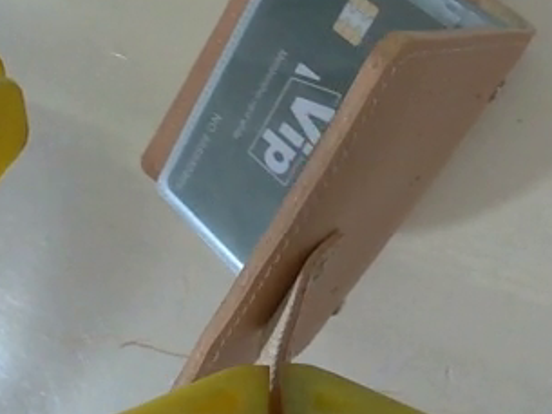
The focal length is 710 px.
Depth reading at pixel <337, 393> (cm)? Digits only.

8.3

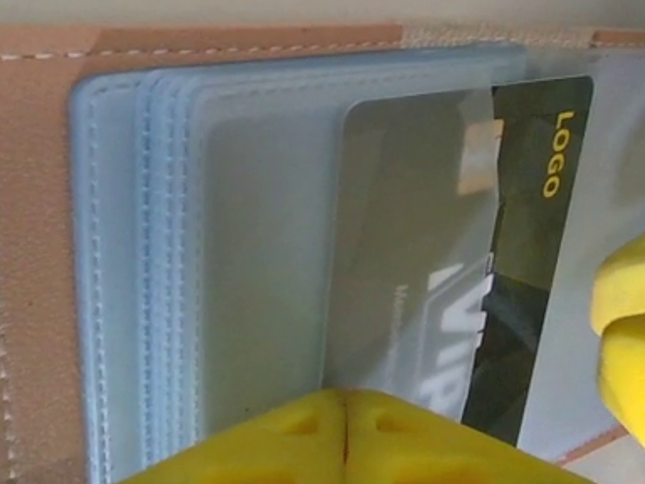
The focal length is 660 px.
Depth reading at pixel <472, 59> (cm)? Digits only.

8.9

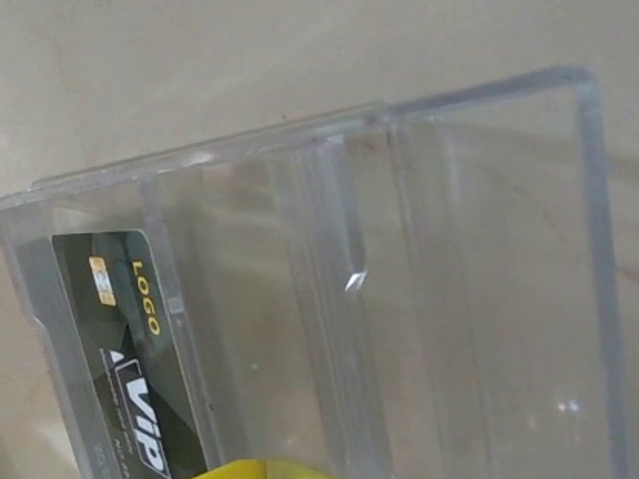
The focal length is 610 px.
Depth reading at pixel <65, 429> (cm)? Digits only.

16.3

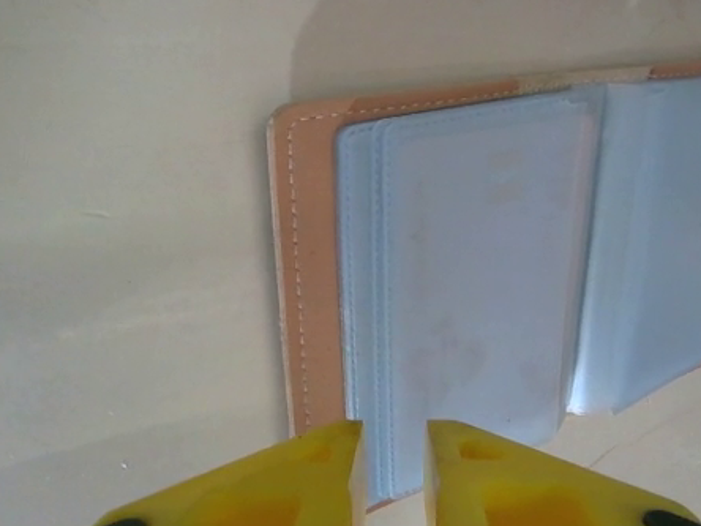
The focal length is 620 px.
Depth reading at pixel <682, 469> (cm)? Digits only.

24.8

